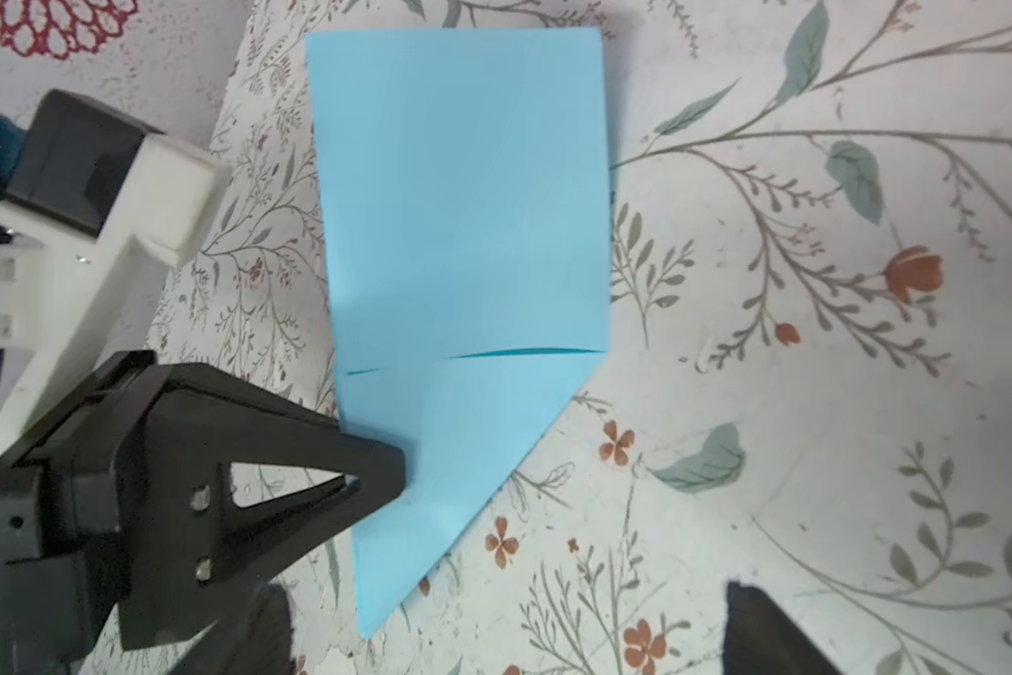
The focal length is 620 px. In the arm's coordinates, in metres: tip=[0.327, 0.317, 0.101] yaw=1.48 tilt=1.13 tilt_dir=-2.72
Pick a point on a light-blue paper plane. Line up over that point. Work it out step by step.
Light-blue paper plane: pixel (459, 121)
Spot straight below the gripper: (752, 604)
Gap right in the image ≈ -0.049 m
Gap up in the image ≈ 0.130 m
Image right, in the arm's axes = (cos(yaw), sin(yaw)) = (cos(1.48), sin(1.48)) = (0.091, 0.996)
Image up, in the arm's axes = (-sin(yaw), cos(yaw)) = (-0.996, 0.091)
Move = gap right × image right + gap up × image up = -0.049 × (0.091, 0.996) + 0.130 × (-0.996, 0.091) = (-0.134, -0.037) m
Goal = tip + move = (0.327, 0.317) + (-0.134, -0.037) = (0.193, 0.280) m
Distance to move = √((-0.134)² + (-0.037)²) = 0.139 m
Lined up before the move (within 0.02 m)? 0.139 ≥ 0.02, so no
